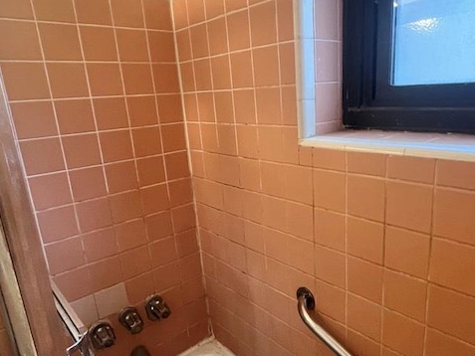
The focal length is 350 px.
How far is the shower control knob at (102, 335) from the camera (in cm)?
118.7
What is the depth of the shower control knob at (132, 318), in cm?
124.3
